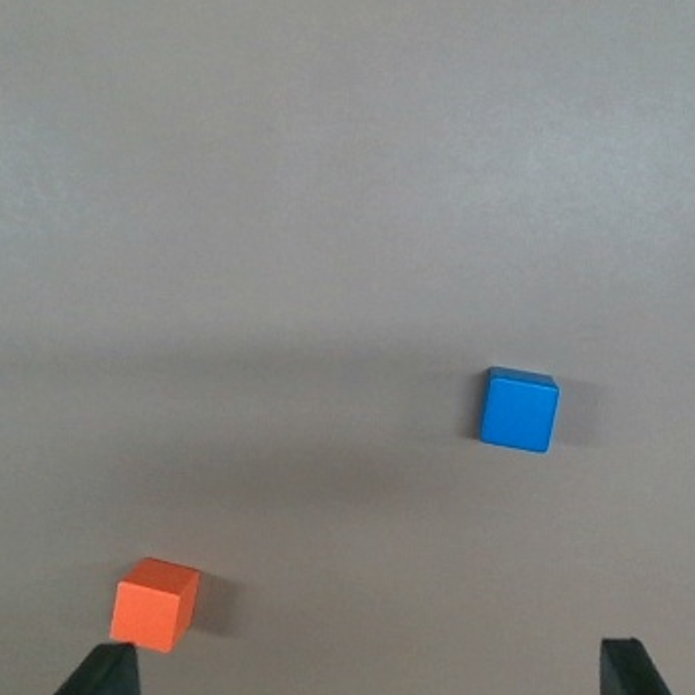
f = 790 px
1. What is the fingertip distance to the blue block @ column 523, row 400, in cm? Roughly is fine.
It's 41cm.
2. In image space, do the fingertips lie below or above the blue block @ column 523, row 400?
The fingertips appear below the blue block @ column 523, row 400 in the camera image.
